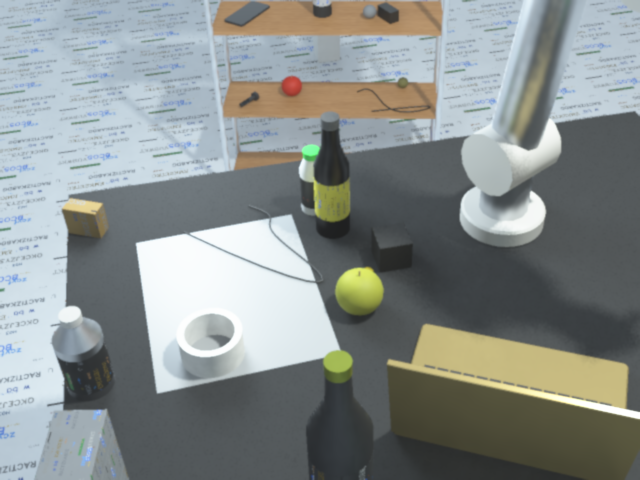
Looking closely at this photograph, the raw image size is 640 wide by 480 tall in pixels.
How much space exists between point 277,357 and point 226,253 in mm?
255

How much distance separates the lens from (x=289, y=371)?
49.69 inches

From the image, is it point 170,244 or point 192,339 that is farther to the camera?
point 170,244

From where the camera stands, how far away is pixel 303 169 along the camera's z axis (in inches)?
58.11

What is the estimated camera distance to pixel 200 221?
5.017ft

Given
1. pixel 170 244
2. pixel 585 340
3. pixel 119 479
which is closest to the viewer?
pixel 119 479

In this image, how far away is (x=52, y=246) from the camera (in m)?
2.872

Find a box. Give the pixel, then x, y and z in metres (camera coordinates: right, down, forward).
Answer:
(85,218), at (-0.406, -0.037, 1.479)

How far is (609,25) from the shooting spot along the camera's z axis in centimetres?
390.7

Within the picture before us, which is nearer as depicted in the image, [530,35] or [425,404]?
[425,404]

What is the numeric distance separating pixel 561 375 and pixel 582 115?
234.6 cm

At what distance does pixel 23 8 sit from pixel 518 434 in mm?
3857

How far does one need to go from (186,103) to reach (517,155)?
2.384 metres

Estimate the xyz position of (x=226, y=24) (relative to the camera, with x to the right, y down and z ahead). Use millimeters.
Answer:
(-296, -683, 2708)

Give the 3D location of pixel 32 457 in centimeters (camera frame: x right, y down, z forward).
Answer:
(-75.4, 57.0, 224.1)

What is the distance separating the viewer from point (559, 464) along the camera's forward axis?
3.599 feet

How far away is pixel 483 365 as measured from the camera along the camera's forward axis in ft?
4.080

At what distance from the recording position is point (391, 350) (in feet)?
4.221
